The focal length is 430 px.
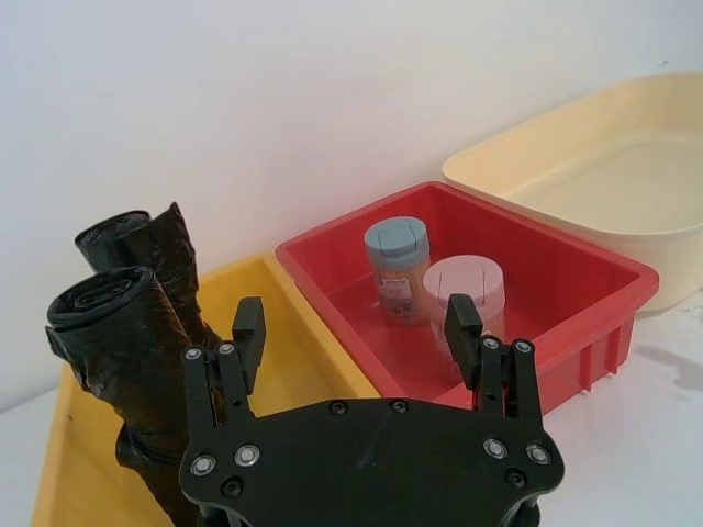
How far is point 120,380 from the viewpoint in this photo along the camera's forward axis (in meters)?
0.188

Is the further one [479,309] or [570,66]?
[570,66]

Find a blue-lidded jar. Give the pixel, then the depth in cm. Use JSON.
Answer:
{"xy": [395, 269], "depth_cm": 31.8}

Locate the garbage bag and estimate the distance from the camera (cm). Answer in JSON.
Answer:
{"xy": [111, 331], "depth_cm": 17.7}

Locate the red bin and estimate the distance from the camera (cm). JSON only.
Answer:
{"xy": [599, 346], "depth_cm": 25.4}

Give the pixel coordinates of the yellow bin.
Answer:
(310,356)

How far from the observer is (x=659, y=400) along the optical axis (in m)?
0.257

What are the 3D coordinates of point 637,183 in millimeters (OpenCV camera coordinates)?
(313, -80, 473)

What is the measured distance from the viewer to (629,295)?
24.6cm

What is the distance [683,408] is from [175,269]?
0.307 meters

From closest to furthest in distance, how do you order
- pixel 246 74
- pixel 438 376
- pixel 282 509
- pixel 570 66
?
pixel 282 509 → pixel 438 376 → pixel 246 74 → pixel 570 66

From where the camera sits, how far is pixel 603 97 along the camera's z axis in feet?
1.761

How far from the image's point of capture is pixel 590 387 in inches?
10.49

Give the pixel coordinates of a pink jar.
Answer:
(467, 290)

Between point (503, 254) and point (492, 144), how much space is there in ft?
0.559

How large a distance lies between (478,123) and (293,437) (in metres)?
0.471

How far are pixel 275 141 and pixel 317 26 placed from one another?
10.5cm

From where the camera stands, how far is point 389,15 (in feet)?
1.322

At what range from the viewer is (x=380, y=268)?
1.063 feet

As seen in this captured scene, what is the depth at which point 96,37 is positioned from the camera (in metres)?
0.301

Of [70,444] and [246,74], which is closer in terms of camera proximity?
[70,444]

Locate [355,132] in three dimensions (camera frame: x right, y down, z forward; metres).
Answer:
(0.002, -0.123, 0.427)
